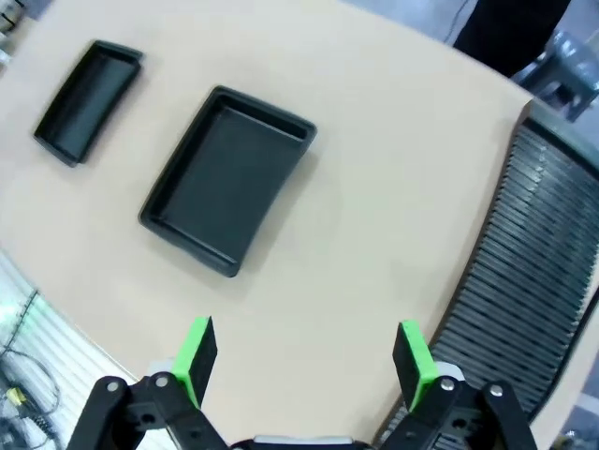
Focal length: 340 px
Question: How far does the long black ribbed rack at (515, 272) lie from the point of view of this shot? Roughly is fine.
Answer: The long black ribbed rack at (515, 272) appears at a camera distance of 327 mm.

Question: How far is it from point (530, 219) over to the long black ribbed rack at (515, 272)? Roughly is fine.
Answer: The distance of point (530, 219) from the long black ribbed rack at (515, 272) is about 67 mm.

Question: Camera distance of point (229, 399)? Roughly is fine.
Answer: The camera depth at point (229, 399) is 351 mm.

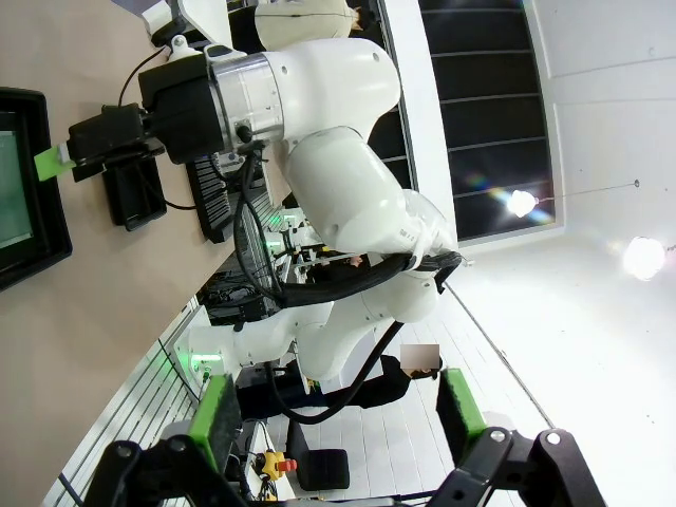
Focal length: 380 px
Question: How far does the rack at (211, 205) lie from the point of view of this shot? Roughly is fine.
Answer: The rack at (211, 205) appears at a camera distance of 894 mm.

Question: How far is it from point (548, 320) over to the rack at (211, 205)? Roughly is fine.
Answer: The distance of point (548, 320) from the rack at (211, 205) is about 3804 mm.

Question: Camera distance of point (526, 247)? Roughly is fine.
Answer: The camera depth at point (526, 247) is 5194 mm.

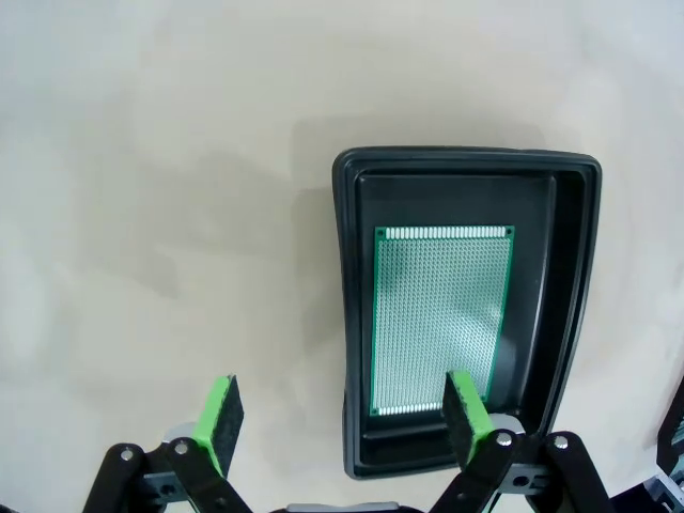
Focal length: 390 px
Question: How far does point (120, 471) lie from the point of view of this shot? Roughly is fine.
Answer: Point (120, 471) appears at a camera distance of 83 mm.

Question: How far is it from point (180, 496) over to the board at (440, 319)? Roughly is fine.
Answer: The distance of point (180, 496) from the board at (440, 319) is about 164 mm.

Question: Camera distance of the board at (440, 319)? Roughly is fine.
Answer: The camera depth at the board at (440, 319) is 214 mm.

